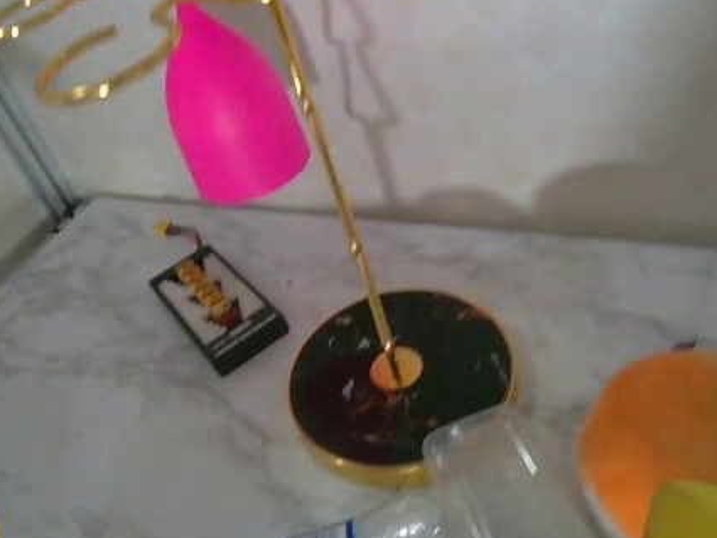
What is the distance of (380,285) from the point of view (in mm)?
543

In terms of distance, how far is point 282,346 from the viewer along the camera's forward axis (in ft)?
1.70

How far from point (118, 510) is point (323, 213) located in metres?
0.32

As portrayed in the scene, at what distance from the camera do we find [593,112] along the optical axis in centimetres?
46.7

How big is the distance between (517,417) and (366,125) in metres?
0.29

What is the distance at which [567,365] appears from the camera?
445 millimetres

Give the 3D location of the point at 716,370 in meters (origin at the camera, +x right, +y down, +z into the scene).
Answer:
(0.166, 0.047, 0.318)

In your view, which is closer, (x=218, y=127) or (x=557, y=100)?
(x=218, y=127)

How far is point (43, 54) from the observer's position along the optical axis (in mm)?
647

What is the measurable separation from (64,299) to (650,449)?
1.759 feet

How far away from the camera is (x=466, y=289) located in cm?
51.9

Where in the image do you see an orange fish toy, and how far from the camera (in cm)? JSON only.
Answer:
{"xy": [712, 439], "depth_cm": 29.2}

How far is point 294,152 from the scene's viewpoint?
0.42 meters

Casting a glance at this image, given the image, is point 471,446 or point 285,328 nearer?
point 471,446

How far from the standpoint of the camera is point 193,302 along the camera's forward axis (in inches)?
22.00

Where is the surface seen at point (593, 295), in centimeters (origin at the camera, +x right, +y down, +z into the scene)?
(16.6, 1.9, 48.3)

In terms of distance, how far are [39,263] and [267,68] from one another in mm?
428

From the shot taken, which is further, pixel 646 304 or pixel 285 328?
pixel 285 328
